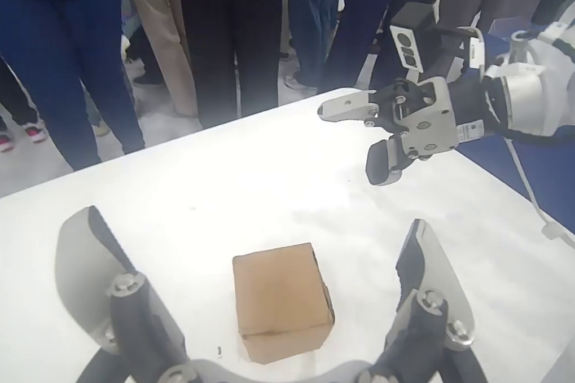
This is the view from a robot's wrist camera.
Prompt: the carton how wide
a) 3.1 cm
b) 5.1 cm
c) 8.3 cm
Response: c)

